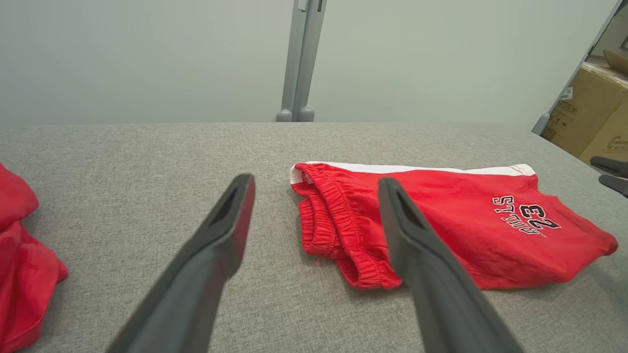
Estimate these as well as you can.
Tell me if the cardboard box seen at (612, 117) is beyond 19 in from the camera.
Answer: yes
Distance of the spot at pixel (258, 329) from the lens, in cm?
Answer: 18.8
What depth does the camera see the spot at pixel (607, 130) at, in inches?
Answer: 36.3
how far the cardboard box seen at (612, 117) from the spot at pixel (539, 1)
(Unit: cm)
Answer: 44.6
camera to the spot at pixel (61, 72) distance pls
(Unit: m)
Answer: 0.468
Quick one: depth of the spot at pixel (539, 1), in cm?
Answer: 73.7
